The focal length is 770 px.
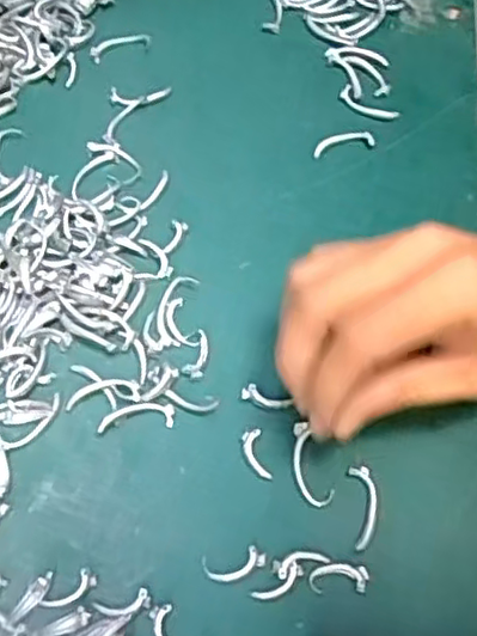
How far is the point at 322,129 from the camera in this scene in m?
0.365

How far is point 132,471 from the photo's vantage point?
0.294 metres

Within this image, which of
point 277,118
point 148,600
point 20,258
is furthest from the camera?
point 277,118

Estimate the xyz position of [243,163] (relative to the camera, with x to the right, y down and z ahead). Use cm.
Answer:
(0.2, -7.4, 36.1)

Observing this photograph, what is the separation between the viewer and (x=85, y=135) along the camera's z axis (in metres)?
0.359

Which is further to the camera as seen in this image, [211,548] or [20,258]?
[20,258]

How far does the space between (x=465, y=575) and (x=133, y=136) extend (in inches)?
9.25

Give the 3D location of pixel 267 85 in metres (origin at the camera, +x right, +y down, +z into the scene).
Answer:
(0.014, -0.117, 0.381)

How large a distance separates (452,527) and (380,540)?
0.028 metres

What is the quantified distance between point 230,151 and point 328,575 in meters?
0.195

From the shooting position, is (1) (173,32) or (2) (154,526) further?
(1) (173,32)

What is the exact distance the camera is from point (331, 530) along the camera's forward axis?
28.5cm

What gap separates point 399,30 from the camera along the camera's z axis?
395mm

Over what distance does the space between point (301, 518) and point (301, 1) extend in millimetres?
265

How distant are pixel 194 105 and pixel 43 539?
0.212 metres

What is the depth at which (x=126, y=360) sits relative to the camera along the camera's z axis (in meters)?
0.310

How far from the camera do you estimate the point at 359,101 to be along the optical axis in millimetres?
371

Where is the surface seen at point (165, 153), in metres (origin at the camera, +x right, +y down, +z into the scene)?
(-0.034, -0.078, 0.358)

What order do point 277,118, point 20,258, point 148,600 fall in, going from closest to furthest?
point 148,600 → point 20,258 → point 277,118

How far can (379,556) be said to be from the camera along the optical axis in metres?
0.283

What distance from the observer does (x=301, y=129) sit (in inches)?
14.42

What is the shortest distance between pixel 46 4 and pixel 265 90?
12.4cm

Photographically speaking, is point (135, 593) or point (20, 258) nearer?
point (135, 593)
